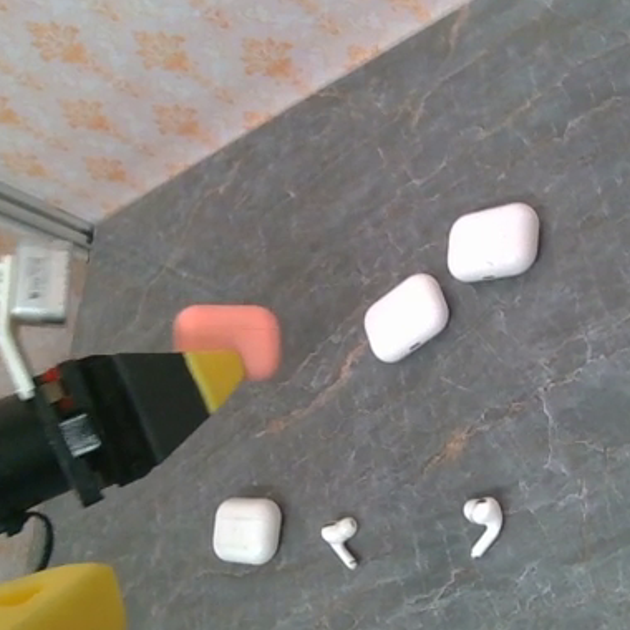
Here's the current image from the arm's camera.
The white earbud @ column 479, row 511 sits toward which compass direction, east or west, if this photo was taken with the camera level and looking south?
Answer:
west
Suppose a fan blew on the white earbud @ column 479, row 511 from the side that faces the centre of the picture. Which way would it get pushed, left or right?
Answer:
right
